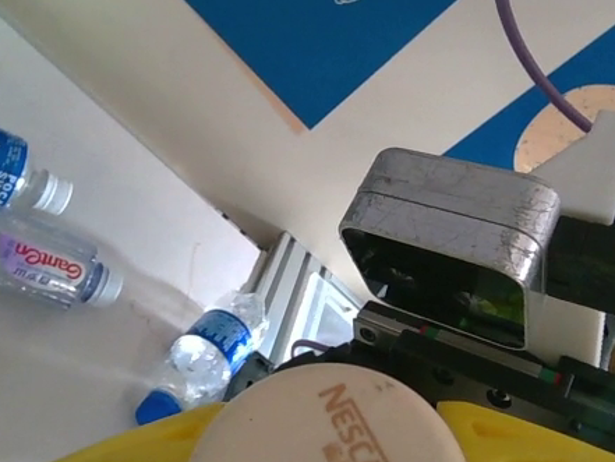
depth of the spot at pixel x=101, y=455
I need it in inches.
2.9 inches
Compute the depth of the spot at pixel x=520, y=80 in camera coordinates. I need it in inches.
22.8 inches
Report the point-to-point distance between the spot at pixel x=27, y=25 and the spot at pixel x=195, y=369. I need it in inches.
17.9 inches
Is the spot at pixel x=243, y=140 farther from the camera than the spot at pixel x=17, y=162, or is it the other way around?
The spot at pixel x=243, y=140
Would the spot at pixel x=195, y=369 be more than 7 inches from the camera in this shot?
Yes
Say whether the spot at pixel x=27, y=25 is located less than 10 inches from the camera that shot this.
No
Distance of the spot at pixel x=205, y=49 from camera < 14 inches?
No
